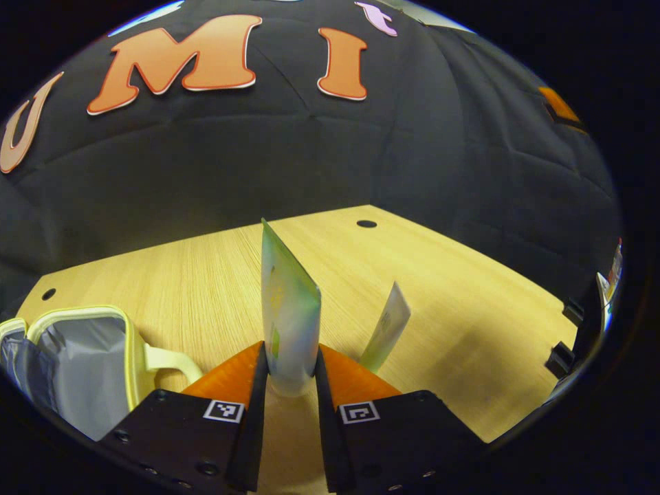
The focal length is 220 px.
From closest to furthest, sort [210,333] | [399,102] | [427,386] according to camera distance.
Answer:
[427,386]
[210,333]
[399,102]

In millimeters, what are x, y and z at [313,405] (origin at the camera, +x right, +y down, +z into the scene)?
(-7, 167, 153)

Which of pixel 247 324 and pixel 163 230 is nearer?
pixel 247 324

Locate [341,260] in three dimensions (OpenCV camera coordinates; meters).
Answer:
(0.021, 0.028, 0.403)

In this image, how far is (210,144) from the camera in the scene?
1.173 ft

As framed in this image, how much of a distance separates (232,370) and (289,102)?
55.1cm

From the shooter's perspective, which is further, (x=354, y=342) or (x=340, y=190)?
(x=340, y=190)

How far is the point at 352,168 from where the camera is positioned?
611 mm

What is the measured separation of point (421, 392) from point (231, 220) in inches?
21.12

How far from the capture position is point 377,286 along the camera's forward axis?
0.335 meters

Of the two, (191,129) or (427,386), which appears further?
(191,129)

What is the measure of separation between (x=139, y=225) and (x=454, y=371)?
646 mm

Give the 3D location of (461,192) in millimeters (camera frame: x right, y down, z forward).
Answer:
(442, -202, 602)

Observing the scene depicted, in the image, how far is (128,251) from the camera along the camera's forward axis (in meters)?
0.365

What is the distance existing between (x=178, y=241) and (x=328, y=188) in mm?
441

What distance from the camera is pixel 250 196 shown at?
0.491m

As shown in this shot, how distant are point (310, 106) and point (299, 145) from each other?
0.400 ft

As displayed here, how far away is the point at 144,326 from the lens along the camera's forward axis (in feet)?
0.666

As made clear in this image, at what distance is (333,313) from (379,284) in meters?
0.102

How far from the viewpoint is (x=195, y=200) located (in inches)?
16.25

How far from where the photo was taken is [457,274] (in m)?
0.368

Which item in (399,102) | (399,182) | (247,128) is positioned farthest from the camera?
(399,182)

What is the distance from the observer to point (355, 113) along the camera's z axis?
50.4cm
